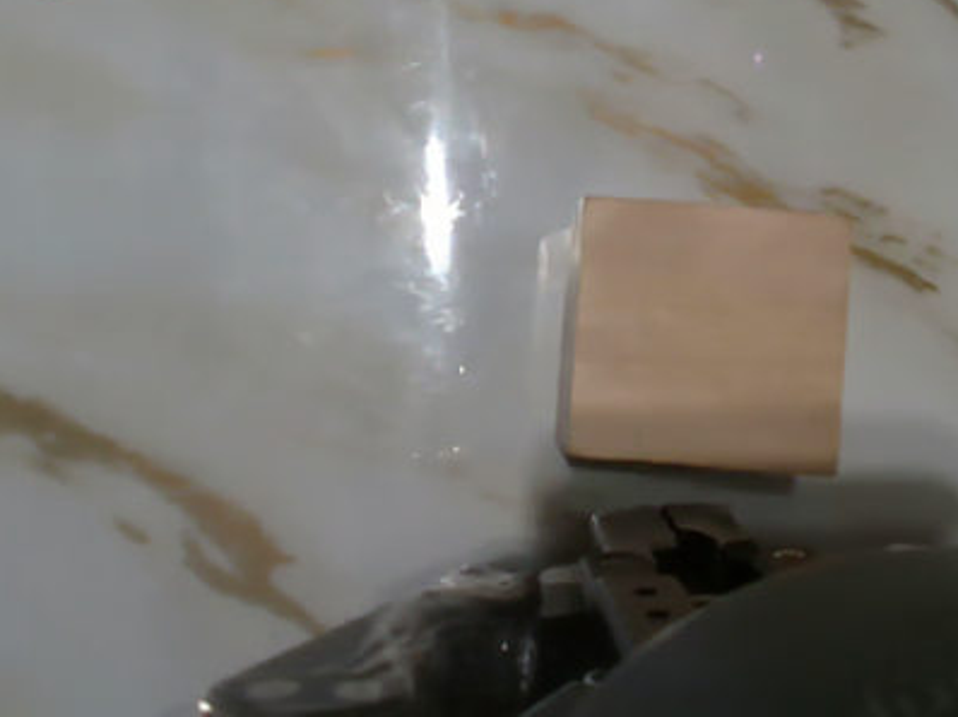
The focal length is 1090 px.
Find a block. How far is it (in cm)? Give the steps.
Location: (708, 294)
Opposite edges: (566, 326), (842, 345)
Size in pixels = √((842 − 566)² + (345 − 326)²) = 277 px
Physical size ≈ 5.1 cm
Distance = focal length × physical size ÷ size in pixels = 1090 × 5.1 ÷ 277 = 20.1 cm
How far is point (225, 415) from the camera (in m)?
0.249
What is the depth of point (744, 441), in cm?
20.0
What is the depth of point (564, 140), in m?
0.252
